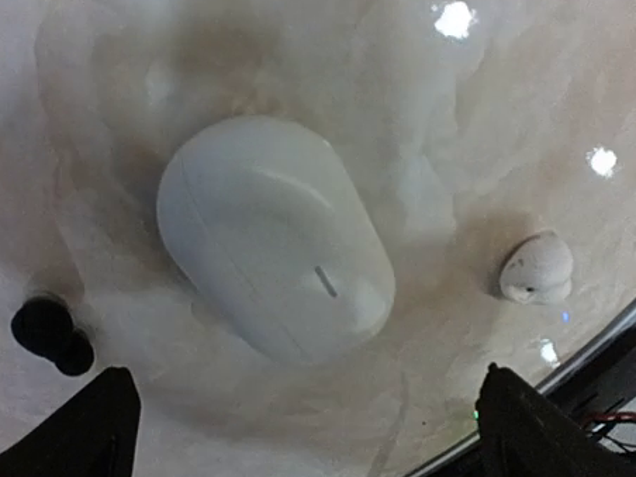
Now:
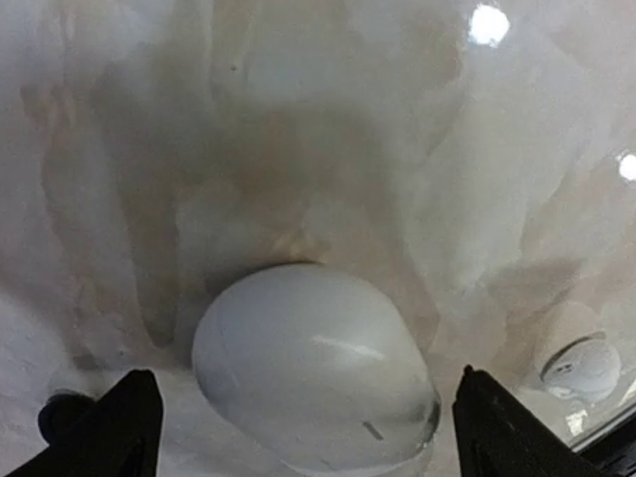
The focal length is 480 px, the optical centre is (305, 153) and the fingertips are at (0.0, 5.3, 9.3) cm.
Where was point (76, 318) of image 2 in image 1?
[53, 197]
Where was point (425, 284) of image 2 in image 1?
[370, 151]
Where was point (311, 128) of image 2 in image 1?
out of view
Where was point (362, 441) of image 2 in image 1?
[318, 298]
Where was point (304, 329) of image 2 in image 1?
[263, 165]
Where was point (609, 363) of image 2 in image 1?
[561, 255]
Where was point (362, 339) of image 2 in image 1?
[315, 183]
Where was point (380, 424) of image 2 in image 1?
[331, 273]
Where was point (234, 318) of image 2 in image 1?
[195, 159]
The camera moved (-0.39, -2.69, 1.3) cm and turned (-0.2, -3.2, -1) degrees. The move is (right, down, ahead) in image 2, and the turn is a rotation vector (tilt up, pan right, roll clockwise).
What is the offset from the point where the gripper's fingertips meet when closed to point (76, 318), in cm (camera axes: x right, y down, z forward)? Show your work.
In image 1: (53, 197)
Lens distortion: too large to triangulate
Depth by eye ≈ 9.2 cm
Right of the camera ≈ -5.0 cm
Down from the camera ≈ 3.6 cm
From the fingertips = (right, down, depth) - fingertips = (-5.0, 3.6, 9.2) - (0.0, 5.3, 9.3) = (-5.0, -1.7, -0.1) cm
Would closing now pinch that exact spot? no
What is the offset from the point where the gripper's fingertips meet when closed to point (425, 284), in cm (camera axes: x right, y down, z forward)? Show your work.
In image 1: (370, 151)
Lens distortion: small
Without the rotation = (370, 151) rotated by (0.2, 3.2, 1) degrees = (398, 151)
Shift in y = 151 - 284 = -133 px
Pixels from centre = 151 - 153 = -2 px
Depth = (focal length · move down - pixels from centre · move ahead) / shift = (480 · (-2.69) - (-2) · 1.3) / (-133) = (-1291.2 - (-2.6)) / (-133) = -1288.6 / (-133) = 9.7 cm
Right of the camera ≈ 2.5 cm
Down from the camera ≈ 2.8 cm
From the fingertips = (right, down, depth) - fingertips = (2.5, 2.8, 9.7) - (0.0, 5.3, 9.3) = (2.5, -2.5, 0.4) cm
Would closing now pinch that exact spot? no
